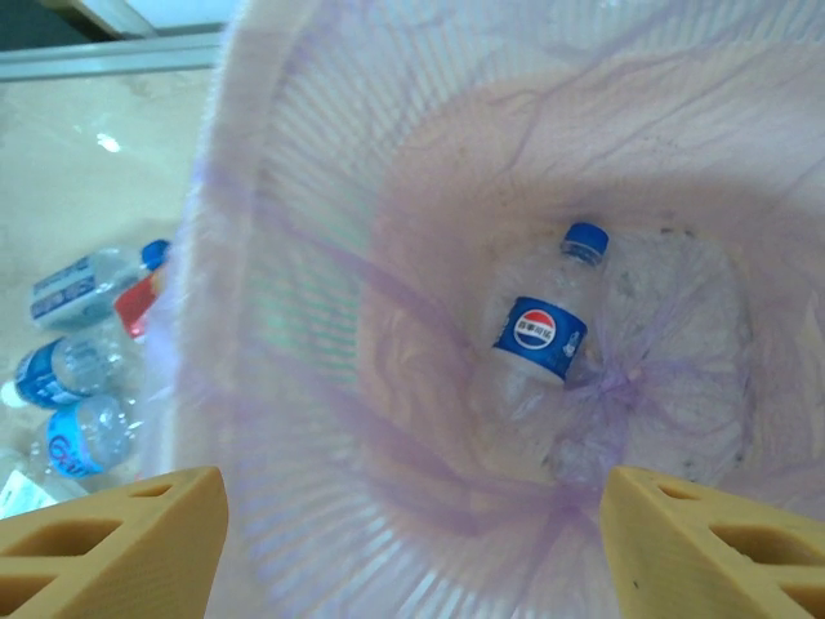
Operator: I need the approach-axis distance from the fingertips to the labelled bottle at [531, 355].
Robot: 21.4 cm
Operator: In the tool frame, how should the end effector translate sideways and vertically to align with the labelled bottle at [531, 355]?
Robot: right by 7.6 cm, down by 10.5 cm
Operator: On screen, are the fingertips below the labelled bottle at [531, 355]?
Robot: yes
